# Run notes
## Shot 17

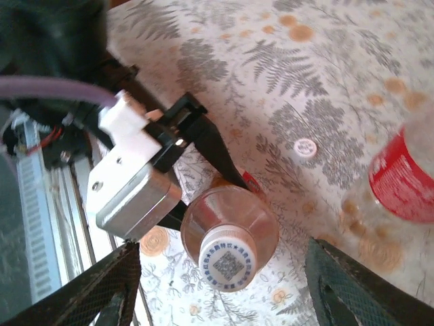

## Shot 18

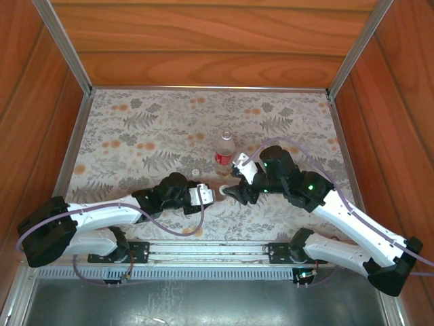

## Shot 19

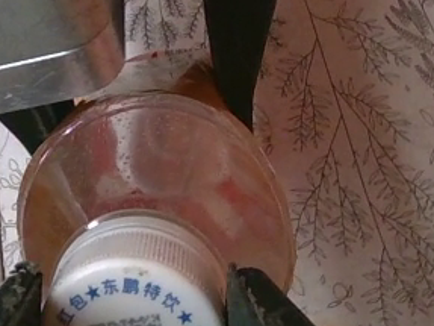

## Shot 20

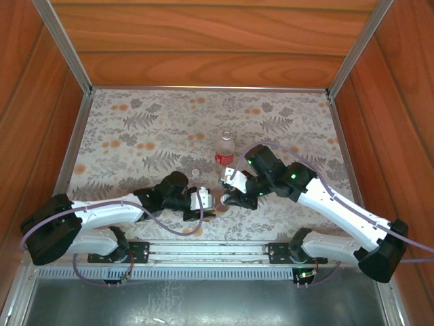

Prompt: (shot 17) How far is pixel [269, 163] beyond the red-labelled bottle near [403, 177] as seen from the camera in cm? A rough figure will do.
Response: 18 cm

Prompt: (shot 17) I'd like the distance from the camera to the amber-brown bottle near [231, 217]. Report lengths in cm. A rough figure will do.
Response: 17 cm

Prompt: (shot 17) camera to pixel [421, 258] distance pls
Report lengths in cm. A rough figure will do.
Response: 28 cm

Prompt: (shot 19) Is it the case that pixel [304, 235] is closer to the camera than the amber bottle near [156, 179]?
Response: no

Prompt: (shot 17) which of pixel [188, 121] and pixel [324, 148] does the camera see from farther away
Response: pixel [324, 148]

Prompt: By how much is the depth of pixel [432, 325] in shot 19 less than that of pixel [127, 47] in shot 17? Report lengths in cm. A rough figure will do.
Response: 22 cm

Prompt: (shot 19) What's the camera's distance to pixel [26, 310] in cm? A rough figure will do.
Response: 8 cm

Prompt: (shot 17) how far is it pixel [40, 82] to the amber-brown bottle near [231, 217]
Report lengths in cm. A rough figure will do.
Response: 12 cm

